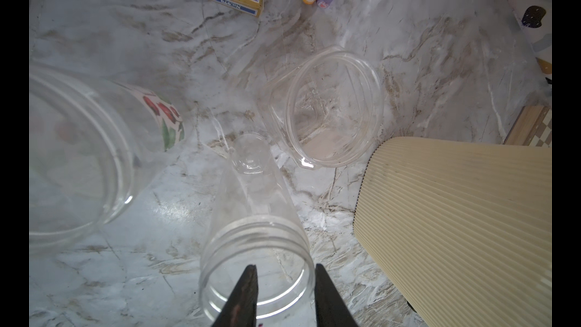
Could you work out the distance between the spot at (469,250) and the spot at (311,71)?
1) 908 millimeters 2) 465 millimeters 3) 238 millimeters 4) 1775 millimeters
3) 238 millimeters
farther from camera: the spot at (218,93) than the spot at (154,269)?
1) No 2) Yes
1) No
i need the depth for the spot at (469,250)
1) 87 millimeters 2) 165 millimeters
2) 165 millimeters
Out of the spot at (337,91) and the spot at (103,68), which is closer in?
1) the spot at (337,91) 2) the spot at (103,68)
2) the spot at (103,68)
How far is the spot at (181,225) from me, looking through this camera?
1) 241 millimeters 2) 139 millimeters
1) 241 millimeters
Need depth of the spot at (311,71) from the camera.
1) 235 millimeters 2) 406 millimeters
1) 235 millimeters
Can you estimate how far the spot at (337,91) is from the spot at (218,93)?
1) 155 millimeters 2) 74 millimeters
1) 155 millimeters
